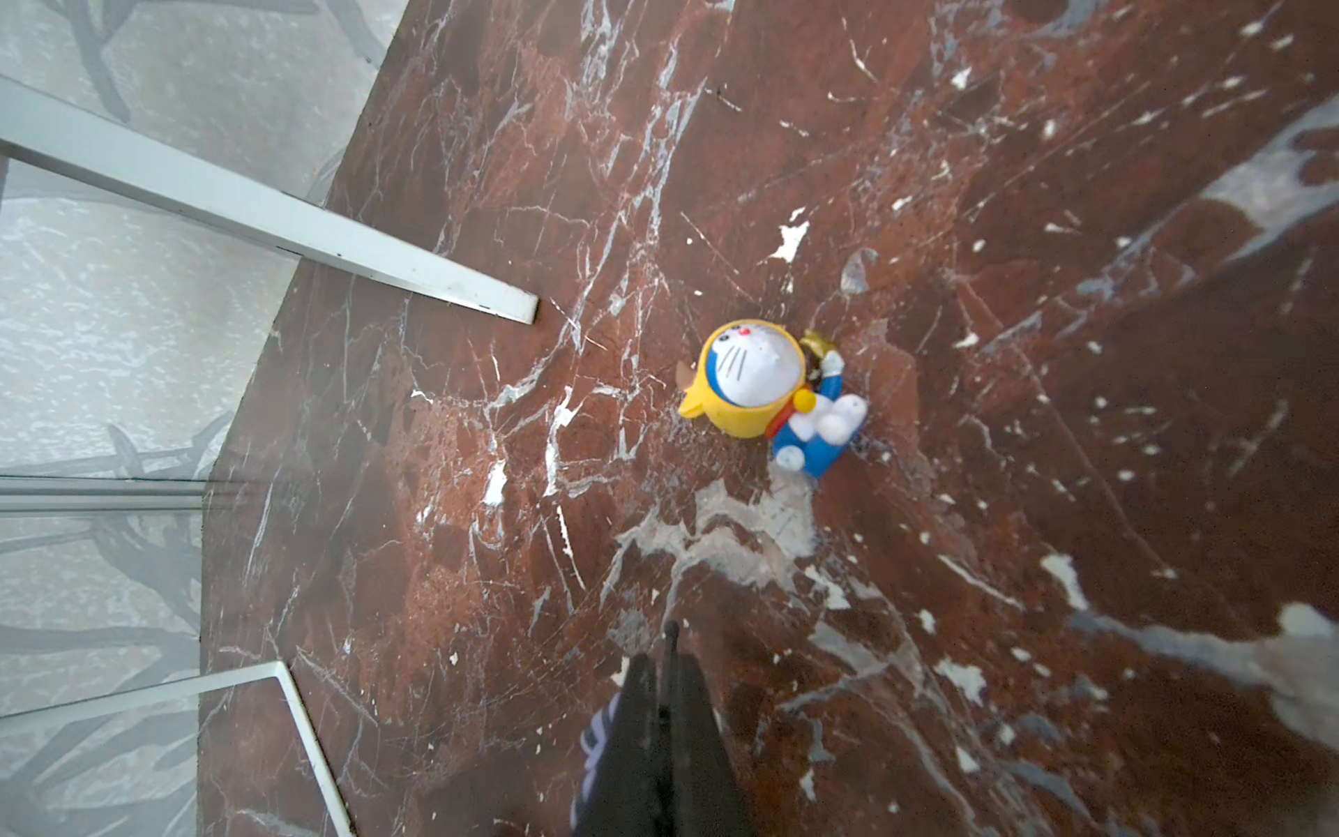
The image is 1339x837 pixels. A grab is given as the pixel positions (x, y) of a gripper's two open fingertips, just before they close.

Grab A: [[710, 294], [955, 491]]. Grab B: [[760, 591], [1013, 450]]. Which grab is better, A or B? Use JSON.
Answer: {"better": "A", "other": "misses"}

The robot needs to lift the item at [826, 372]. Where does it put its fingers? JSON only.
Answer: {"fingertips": [[745, 283], [838, 550]]}

